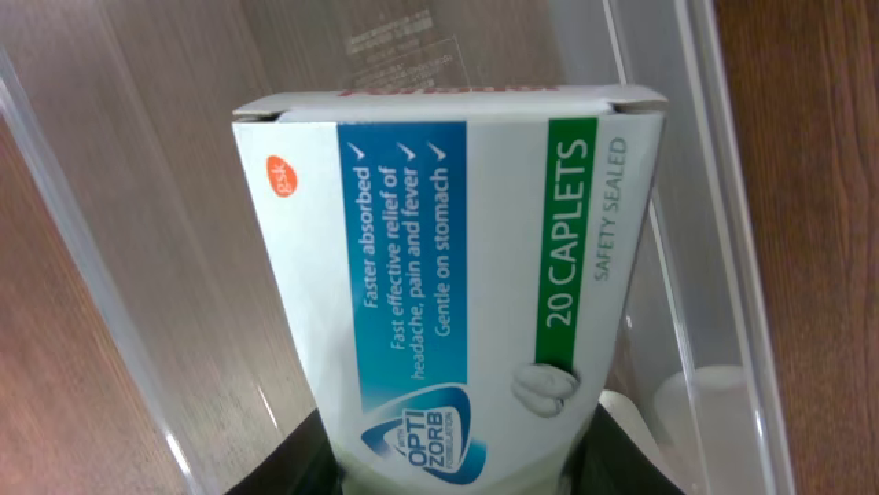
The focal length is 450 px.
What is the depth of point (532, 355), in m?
0.063
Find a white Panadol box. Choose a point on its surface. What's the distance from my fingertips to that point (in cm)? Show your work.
Where the fingertips would meet: pixel (434, 409), depth ≈ 9.5 cm
White Panadol box: pixel (449, 200), depth ≈ 5.5 cm
Forward = object depth - fingertip depth = 5.5 - 9.5 = -4.0 cm
Right of the fingertips ≈ 0.2 cm
Down from the fingertips ≈ -4.0 cm
Distance = √(forward² + right² + down²) = √((-4.0)² + 0.2² + (-4.0)²) = 5.7 cm
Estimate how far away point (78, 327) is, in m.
0.227
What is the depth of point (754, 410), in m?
0.186
